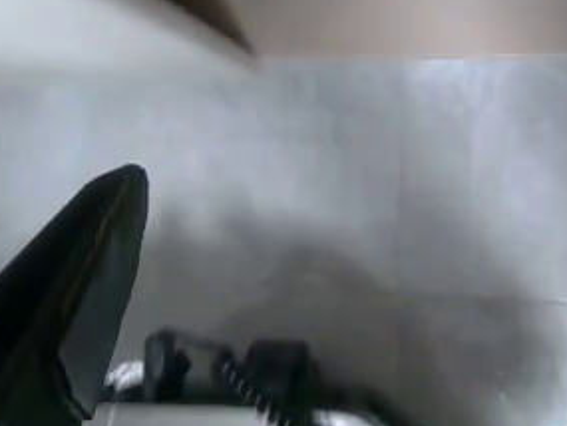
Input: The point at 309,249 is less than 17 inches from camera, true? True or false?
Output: False
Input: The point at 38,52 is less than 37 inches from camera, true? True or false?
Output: True
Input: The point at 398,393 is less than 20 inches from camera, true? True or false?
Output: False
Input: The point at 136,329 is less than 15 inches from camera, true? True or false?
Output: False
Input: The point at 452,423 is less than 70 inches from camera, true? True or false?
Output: True
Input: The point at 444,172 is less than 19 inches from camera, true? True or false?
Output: False
